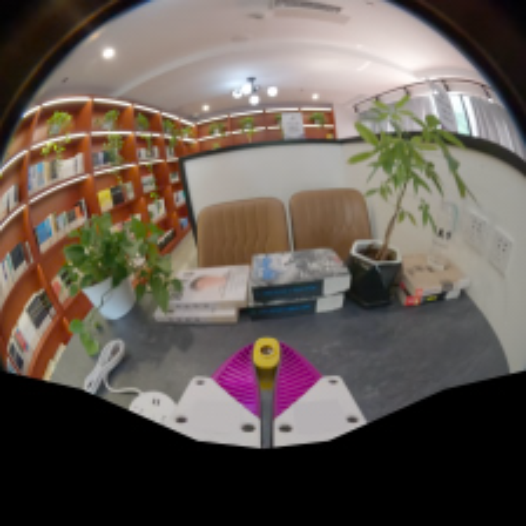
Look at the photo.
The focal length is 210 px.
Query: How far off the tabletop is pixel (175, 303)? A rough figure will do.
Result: 5 cm
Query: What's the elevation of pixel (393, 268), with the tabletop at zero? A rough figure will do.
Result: 10 cm
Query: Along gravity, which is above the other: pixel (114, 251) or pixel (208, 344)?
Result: Pixel (114, 251)
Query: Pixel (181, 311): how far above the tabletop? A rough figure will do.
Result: 3 cm
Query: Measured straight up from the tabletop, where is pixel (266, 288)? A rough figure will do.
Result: 8 cm
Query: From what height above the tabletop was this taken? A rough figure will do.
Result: 32 cm
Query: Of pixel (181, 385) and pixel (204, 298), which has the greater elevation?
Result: Pixel (204, 298)
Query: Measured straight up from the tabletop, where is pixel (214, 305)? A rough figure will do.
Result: 4 cm
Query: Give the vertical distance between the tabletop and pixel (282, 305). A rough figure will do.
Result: 3 cm
